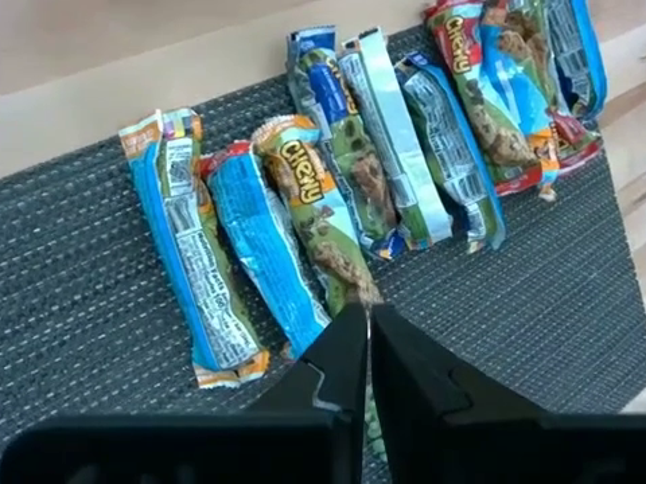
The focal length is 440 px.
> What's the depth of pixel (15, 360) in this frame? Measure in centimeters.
Somewhere near 19.9 centimeters.
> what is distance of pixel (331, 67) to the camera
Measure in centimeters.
About 22.8 centimeters from the camera.
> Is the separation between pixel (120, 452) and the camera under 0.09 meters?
yep
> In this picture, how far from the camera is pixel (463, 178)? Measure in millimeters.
About 269 millimeters.
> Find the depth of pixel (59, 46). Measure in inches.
Approximately 7.9 inches.
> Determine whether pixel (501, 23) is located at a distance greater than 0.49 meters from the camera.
nope
